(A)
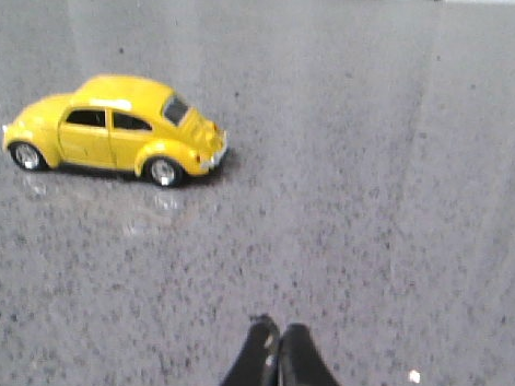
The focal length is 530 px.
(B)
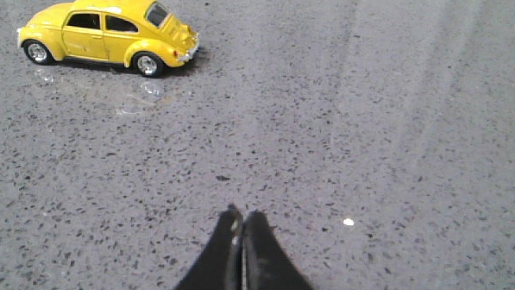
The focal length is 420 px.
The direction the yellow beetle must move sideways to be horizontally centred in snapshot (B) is right.
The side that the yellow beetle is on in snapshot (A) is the left.
